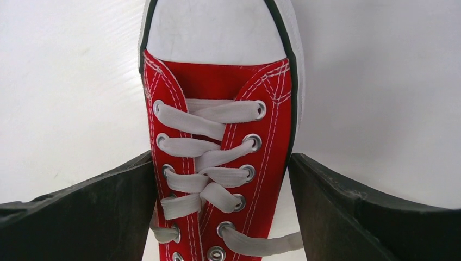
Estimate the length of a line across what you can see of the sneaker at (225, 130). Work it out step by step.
True size ≈ 6.6 cm
Edges: (150, 130), (295, 130)
Apparent size = 295 - 150 = 145 px
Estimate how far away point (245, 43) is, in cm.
9.4
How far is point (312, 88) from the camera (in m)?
0.15
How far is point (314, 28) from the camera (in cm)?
13.6
